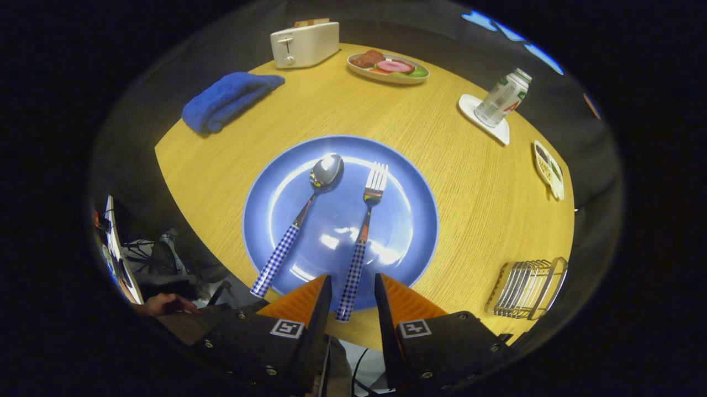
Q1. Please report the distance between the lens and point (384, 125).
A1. Estimated at 254 millimetres.

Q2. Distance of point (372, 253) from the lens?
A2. That's 181 millimetres.

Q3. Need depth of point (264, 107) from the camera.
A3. Looks like 262 millimetres.

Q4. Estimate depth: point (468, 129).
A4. Close to 274 millimetres.

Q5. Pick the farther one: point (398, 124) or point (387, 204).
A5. Point (398, 124), by depth.

